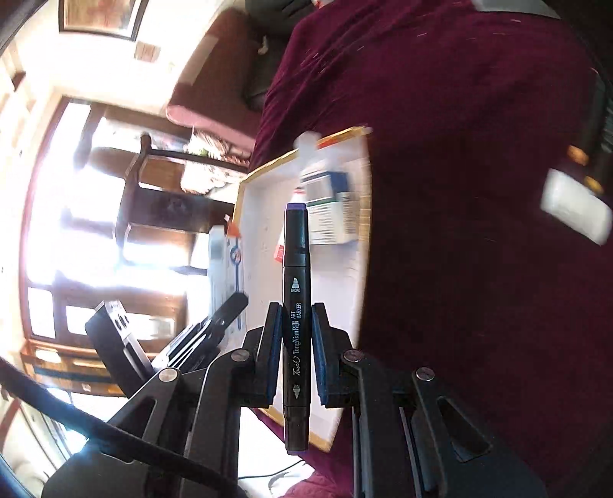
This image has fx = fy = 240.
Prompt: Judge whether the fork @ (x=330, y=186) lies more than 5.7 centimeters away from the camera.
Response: This image doesn't seem to have a fork in it.

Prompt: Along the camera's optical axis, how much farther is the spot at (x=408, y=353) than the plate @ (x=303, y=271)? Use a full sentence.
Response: I don't see the plate anywhere in the frame.

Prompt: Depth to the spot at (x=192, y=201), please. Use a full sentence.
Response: The scene depth at the spot at (x=192, y=201) is 66.1 centimeters.

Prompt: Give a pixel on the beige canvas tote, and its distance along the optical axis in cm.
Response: I can't see the beige canvas tote here.

